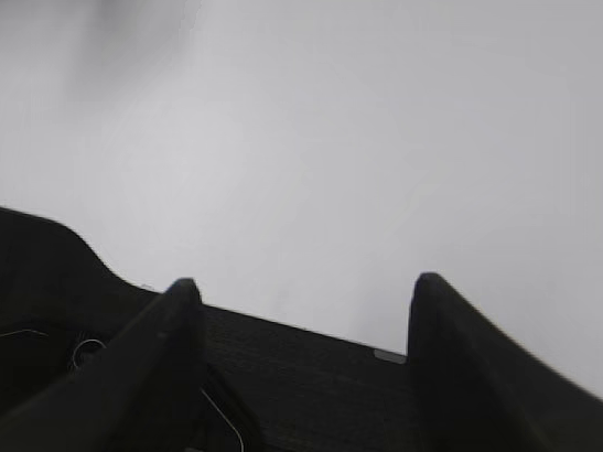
[request] Could you estimate how far the surface at x=103, y=137 is from the camera in mm?
[reply] ~319 millimeters
[request] From where this photo was taken, how far away is the surface at x=589, y=429 in mm?
[reply] ~66 millimeters
[request] Do you think the surface at x=450, y=289 or the surface at x=471, y=365 is closer to the camera?
[reply] the surface at x=471, y=365
